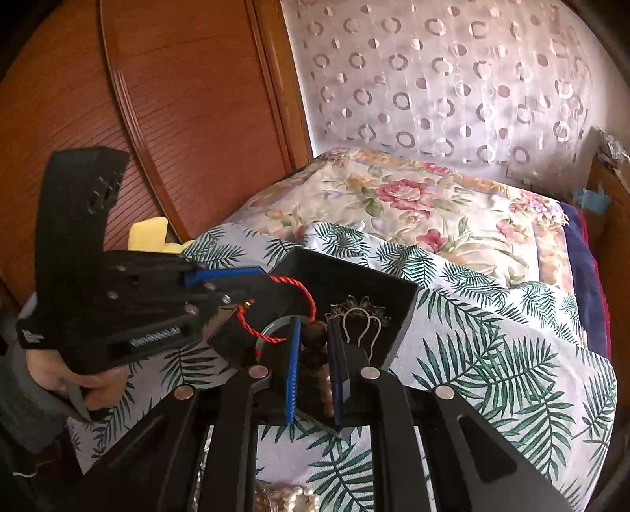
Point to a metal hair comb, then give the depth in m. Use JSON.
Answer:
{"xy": [360, 323], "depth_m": 0.217}

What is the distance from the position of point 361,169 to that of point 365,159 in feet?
0.38

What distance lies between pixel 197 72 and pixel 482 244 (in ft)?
3.94

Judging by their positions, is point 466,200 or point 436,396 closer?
point 436,396

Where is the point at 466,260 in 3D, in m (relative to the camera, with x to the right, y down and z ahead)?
(0.439, -0.015, 0.599)

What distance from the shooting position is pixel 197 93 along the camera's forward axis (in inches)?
26.98

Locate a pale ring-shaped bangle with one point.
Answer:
(272, 329)

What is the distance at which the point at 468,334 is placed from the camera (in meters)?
0.19

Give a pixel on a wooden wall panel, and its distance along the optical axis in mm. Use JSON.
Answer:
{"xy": [189, 102], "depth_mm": 678}

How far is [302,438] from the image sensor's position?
0.521 ft

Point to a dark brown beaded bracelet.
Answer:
[315,335]

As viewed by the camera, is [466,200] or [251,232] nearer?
[251,232]

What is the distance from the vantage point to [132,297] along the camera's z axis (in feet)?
0.34

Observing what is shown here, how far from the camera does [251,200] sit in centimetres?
96.2

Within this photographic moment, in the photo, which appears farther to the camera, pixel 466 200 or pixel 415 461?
pixel 466 200

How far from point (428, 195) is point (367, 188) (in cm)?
26.2

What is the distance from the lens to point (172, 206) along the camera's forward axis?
0.79 meters

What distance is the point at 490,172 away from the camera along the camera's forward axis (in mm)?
1370

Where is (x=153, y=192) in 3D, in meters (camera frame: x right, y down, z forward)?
(-0.592, -0.272, 0.727)

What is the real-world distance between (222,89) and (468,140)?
1.62 metres

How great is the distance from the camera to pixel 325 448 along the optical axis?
150 millimetres
